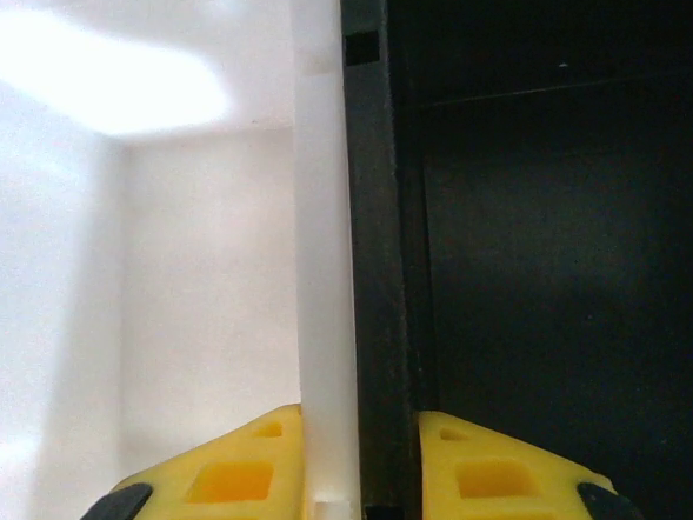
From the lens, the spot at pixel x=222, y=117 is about 6.8 inches away.
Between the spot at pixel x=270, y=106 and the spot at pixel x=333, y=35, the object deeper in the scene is the spot at pixel x=270, y=106.
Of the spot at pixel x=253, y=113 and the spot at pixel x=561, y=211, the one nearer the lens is the spot at pixel x=561, y=211.
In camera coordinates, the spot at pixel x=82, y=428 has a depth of 6.3 inches.
